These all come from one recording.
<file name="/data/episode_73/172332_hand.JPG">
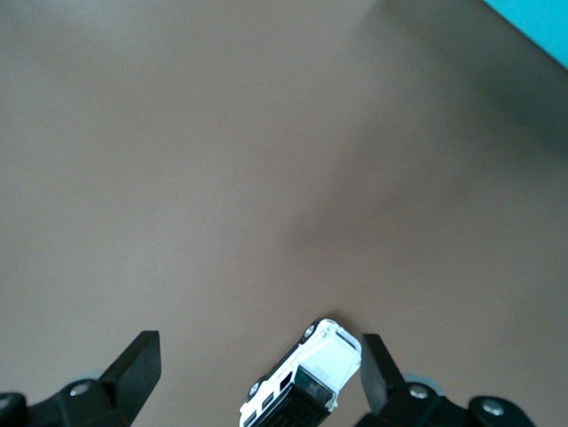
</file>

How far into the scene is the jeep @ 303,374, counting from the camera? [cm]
Its depth is about 28.6 centimetres.
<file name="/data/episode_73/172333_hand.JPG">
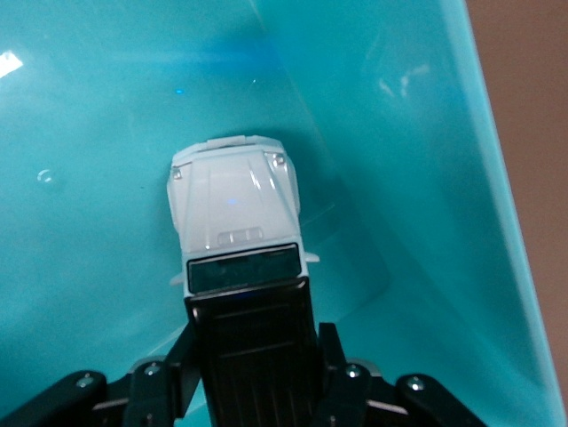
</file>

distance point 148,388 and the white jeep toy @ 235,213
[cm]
I get 6.4 centimetres.
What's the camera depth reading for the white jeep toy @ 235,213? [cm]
13.1 centimetres, roughly.
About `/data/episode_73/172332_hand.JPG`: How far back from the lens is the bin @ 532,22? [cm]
It's about 25.5 centimetres away.
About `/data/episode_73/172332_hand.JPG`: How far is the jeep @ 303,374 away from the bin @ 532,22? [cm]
Close to 32.6 centimetres.
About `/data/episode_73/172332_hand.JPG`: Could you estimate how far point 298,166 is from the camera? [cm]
Somewhere near 30.0 centimetres.
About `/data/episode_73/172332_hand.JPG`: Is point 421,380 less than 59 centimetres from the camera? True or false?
true
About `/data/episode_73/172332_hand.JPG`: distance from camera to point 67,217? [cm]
I'd estimate 32.2 centimetres.
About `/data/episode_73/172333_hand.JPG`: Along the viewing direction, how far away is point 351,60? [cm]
Roughly 10.3 centimetres.
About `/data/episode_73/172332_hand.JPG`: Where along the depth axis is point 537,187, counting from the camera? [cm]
The camera is 28.9 centimetres from point 537,187.
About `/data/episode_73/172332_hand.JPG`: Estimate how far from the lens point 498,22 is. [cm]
That's 27.4 centimetres.
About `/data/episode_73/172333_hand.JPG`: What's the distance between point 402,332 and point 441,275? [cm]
Straight line: 6.3 centimetres.
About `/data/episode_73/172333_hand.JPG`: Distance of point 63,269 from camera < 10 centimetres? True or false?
false
